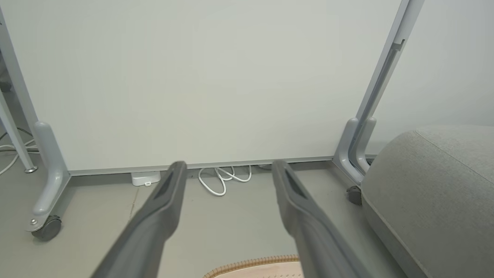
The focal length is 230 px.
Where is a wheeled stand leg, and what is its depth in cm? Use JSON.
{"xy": [44, 222], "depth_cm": 54.2}
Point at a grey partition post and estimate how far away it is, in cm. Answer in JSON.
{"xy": [349, 154], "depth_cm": 89.8}
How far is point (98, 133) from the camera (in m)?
0.629
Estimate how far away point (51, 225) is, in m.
0.564
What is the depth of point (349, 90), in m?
0.724
